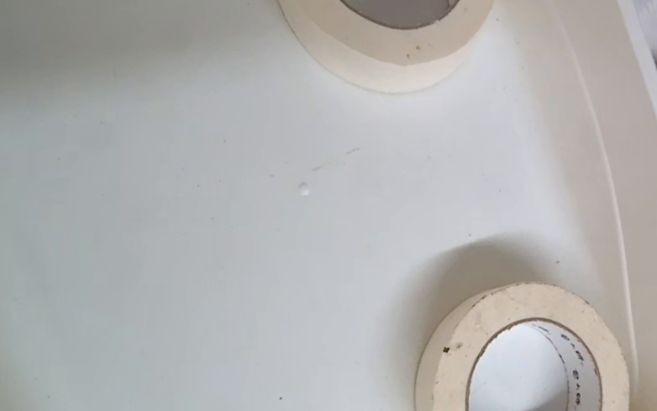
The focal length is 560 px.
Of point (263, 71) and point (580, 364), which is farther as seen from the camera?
point (263, 71)

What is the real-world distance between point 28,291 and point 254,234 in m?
0.096

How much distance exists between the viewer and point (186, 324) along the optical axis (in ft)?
0.981

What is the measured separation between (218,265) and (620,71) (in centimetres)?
22.1

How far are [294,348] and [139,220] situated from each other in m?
0.092

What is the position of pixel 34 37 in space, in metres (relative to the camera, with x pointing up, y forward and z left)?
(0.069, 0.318, 0.125)

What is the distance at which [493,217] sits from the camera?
0.319 metres

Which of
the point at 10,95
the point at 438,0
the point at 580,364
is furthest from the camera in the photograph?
the point at 438,0

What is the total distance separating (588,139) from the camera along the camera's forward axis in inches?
11.76

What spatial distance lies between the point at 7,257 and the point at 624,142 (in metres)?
0.295

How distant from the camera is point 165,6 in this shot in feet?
1.069

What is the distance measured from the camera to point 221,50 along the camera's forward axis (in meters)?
0.324

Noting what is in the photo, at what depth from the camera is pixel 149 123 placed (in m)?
0.315

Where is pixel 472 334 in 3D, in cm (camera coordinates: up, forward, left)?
(-6.0, 27.1, -7.2)

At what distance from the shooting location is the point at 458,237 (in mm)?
316

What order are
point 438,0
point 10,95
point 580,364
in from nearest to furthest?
1. point 580,364
2. point 10,95
3. point 438,0

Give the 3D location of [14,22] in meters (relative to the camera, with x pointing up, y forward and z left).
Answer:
(0.075, 0.319, 0.133)

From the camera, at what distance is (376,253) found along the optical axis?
0.311 m

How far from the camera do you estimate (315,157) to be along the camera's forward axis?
31.8cm

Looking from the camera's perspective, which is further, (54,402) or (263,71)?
(263,71)

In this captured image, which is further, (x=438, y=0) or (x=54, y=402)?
(x=438, y=0)

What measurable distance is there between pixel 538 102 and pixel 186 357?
9.21 inches

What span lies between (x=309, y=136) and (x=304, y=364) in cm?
11.2
